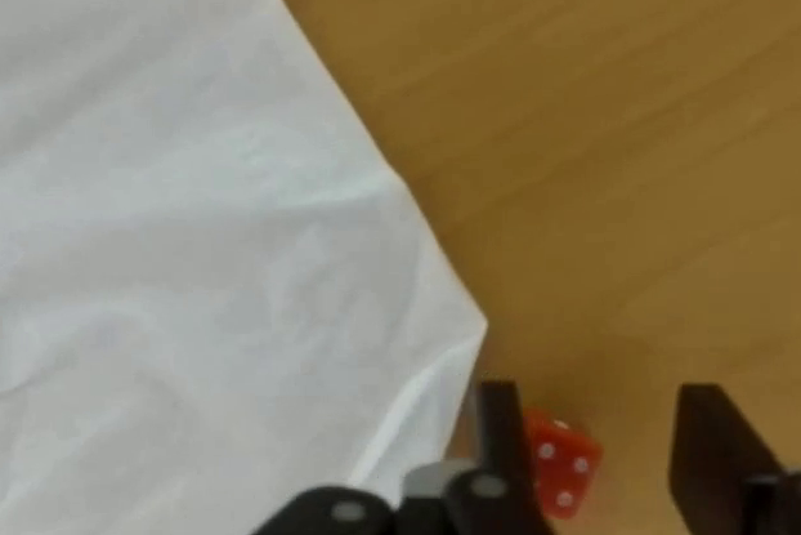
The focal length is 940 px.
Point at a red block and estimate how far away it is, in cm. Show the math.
Position in the image: (564, 468)
Edges: (560, 420), (574, 516)
Apparent size = sqrt((574 - 560)^2 + (516 - 420)^2) = 97 px
True size: about 1.9 cm
Distance = focal length * true size / apparent size = 940 * 1.9 / 97 = 18.4 cm
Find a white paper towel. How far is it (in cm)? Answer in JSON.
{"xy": [45, 266], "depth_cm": 18.0}
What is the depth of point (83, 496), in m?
0.185
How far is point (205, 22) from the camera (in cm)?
17.4
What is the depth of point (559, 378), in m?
0.191
